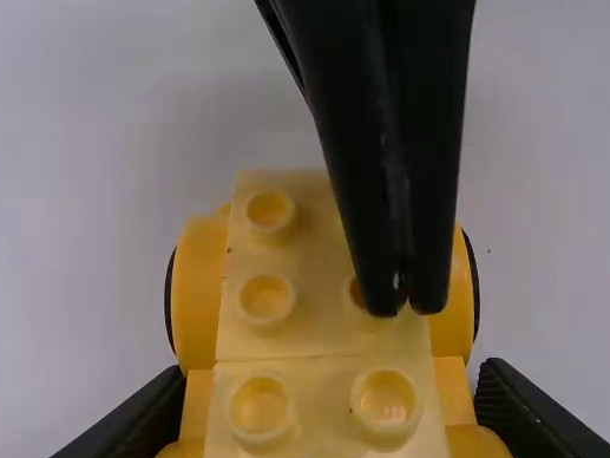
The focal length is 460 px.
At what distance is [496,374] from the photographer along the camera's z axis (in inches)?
3.26

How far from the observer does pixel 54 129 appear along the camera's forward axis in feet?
0.532

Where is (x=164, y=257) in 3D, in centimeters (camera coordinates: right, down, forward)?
(-3.8, 0.8, 12.8)

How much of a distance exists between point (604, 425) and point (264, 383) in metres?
0.079

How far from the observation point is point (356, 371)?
0.219ft

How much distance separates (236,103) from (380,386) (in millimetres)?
125

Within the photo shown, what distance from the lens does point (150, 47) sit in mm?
188

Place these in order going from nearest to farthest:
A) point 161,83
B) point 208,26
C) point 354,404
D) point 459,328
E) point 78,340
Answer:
point 354,404 < point 459,328 < point 78,340 < point 161,83 < point 208,26

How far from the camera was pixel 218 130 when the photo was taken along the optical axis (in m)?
0.157

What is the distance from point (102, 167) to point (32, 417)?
7.6 cm

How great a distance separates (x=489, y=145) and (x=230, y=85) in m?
0.094

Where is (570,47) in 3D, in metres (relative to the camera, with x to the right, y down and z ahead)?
(0.104, -0.071, 0.172)

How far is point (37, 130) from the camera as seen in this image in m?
0.162

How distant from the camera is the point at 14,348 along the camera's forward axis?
0.381 feet

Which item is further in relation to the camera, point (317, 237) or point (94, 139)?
point (94, 139)

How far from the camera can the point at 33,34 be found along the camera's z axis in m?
0.199

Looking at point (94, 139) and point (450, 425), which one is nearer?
point (450, 425)

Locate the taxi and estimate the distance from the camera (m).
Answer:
(243, 341), 0.071 m
